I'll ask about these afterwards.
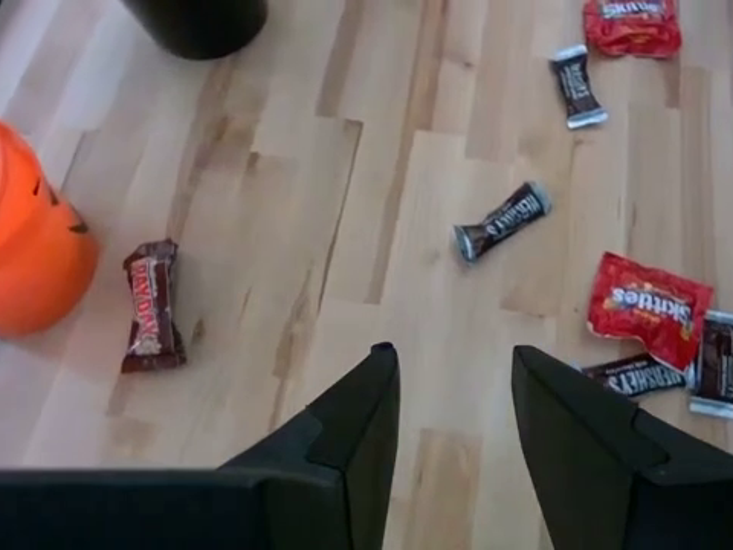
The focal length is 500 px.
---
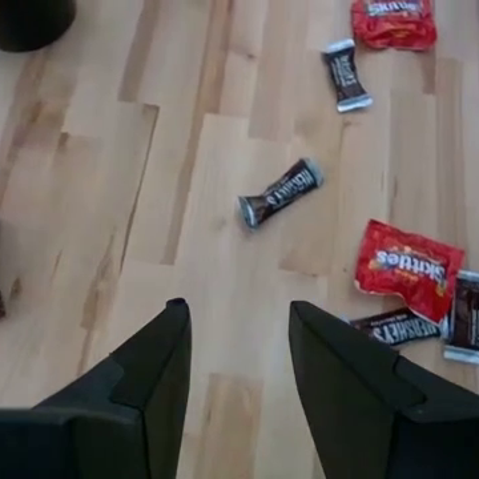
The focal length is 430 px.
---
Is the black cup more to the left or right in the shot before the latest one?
left
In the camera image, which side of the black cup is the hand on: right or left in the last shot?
right
